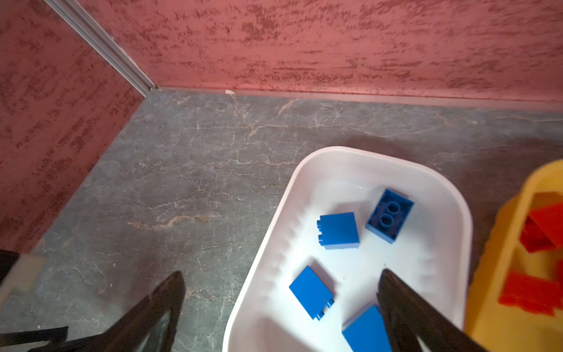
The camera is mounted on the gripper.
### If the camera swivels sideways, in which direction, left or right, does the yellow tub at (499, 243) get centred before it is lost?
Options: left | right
right

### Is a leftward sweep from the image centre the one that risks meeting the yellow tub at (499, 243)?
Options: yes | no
no

